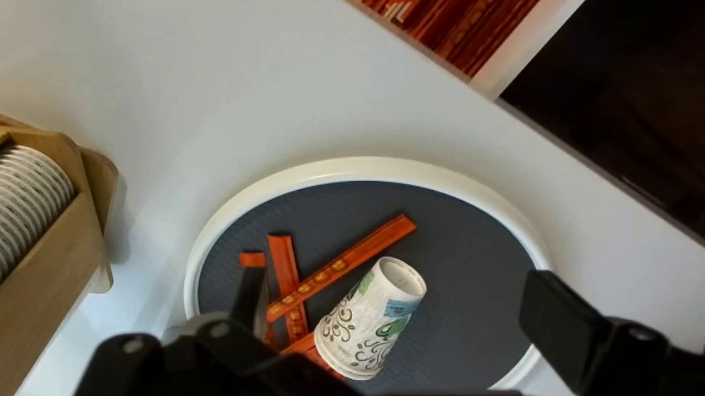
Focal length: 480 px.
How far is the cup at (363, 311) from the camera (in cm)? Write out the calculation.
Physical size ≈ 7.1 cm
Edges: (343, 298), (398, 335)
Apparent size = √((398 - 343)² + (335 - 298)²) = 66 px
Depth = focal length × physical size / apparent size = 480 × 7.1 / 66 = 51.6 cm
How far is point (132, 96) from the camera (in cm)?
47.1
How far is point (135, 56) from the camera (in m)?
0.446
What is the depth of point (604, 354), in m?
0.105
